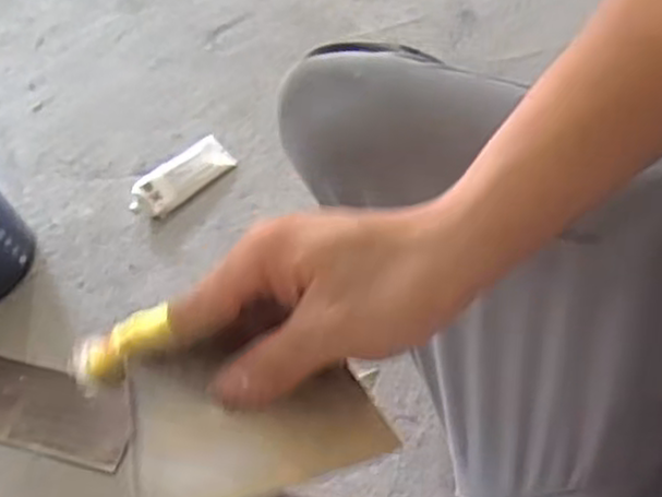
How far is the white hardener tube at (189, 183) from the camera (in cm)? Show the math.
Endpoints: (132, 211), (225, 149)
Actual size: about 14.2 cm
Size in the image = sqrt((225 - 132)^2 + (211 - 149)^2) = 112 px
Focal length: about 800 px
Distance = focal length * actual size / size in the image = 800 * 14.2 / 112 = 101.4 cm
